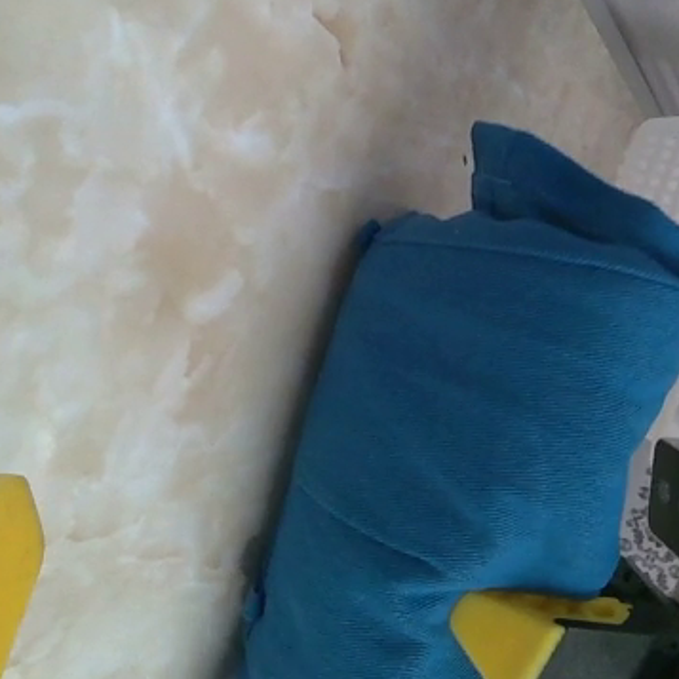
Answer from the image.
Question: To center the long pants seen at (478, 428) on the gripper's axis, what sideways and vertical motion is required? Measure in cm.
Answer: 2.2 centimeters right, then 9.8 centimeters down.

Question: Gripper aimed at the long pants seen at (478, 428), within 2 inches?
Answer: No.

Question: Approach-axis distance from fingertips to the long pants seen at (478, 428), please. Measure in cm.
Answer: About 13.4 centimeters.

